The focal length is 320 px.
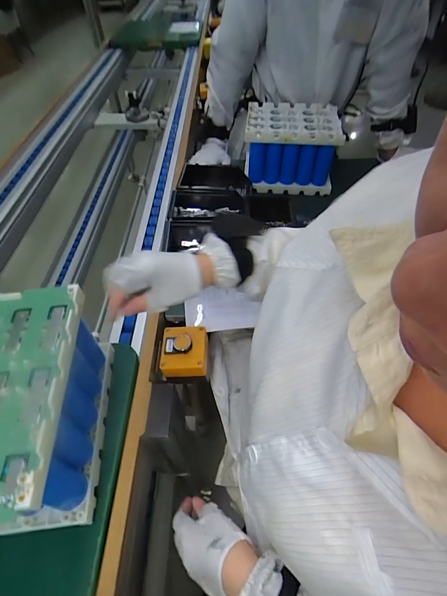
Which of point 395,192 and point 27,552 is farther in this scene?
point 27,552

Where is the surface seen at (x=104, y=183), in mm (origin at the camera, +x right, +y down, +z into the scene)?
(-537, -516, 1438)

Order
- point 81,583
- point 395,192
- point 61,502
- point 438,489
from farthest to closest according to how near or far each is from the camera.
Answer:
point 81,583 → point 61,502 → point 395,192 → point 438,489

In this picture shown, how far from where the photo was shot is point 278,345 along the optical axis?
32.8 centimetres

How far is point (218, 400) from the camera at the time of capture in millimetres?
544

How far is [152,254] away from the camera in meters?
0.393

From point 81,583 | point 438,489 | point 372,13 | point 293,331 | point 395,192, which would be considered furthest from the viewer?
point 372,13

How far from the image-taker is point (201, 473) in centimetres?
104.5

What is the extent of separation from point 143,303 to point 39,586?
35.6 cm

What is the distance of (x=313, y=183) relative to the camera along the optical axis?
2.712 ft

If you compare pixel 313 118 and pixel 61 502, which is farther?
pixel 313 118

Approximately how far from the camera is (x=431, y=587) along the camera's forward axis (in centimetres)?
19.8

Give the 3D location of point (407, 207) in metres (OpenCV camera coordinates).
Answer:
(0.145, -0.071, 0.251)

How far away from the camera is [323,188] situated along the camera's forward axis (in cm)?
82.9

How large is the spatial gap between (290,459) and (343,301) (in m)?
0.153

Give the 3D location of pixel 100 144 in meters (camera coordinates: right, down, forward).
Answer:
(-0.495, -0.619, 1.290)

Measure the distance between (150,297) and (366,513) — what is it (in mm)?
288

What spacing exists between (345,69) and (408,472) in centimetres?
93.2

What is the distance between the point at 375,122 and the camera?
0.849 metres

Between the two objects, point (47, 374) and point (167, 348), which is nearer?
point (47, 374)

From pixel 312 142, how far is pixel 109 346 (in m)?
0.629

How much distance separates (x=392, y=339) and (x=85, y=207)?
1511 millimetres

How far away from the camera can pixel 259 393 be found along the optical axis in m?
0.346
